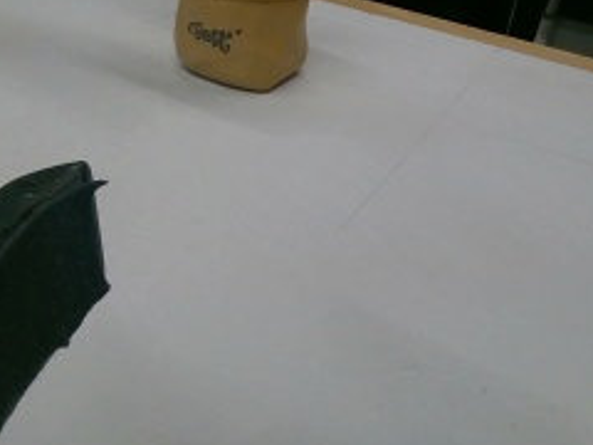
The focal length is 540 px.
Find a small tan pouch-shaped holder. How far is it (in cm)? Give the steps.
Pixel: (240, 35)
Opposite edges: (179, 8), (305, 17)
Size in pixels = √((305 − 179)² + (17 − 8)²) = 126 px
Real size ≈ 7.5 cm
Depth = focal length × real size / size in pixels = 540 × 7.5 / 126 = 32.1 cm
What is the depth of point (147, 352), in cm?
17.2
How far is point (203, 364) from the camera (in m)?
0.170
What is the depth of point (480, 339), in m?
0.187
